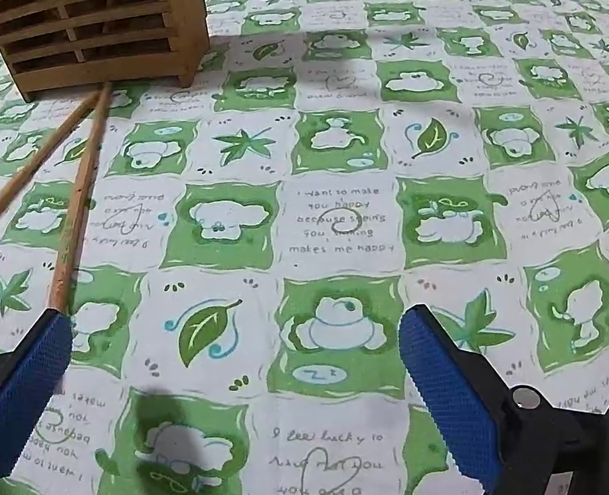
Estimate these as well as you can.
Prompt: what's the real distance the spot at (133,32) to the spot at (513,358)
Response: 24.7 centimetres.

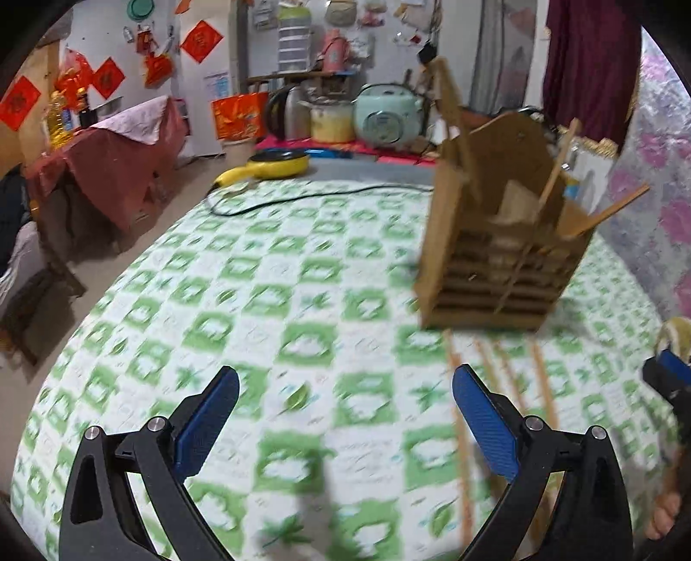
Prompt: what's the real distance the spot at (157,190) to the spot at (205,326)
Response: 178.8 centimetres.

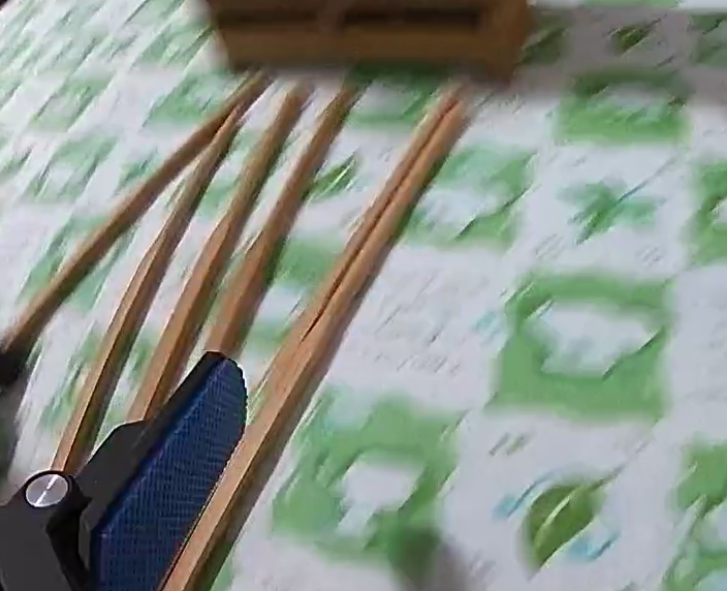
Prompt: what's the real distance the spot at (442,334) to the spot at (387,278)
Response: 2.7 centimetres.

